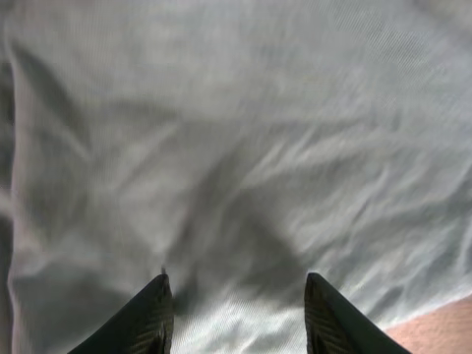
end effector to the cloth at pixel [250, 147] axial - 22mm
the cloth at pixel [250, 147] sideways distance from gripper - 4mm to the right
the cloth at pixel [250, 147] vertical displacement from gripper boresight, wrist camera - 37mm up
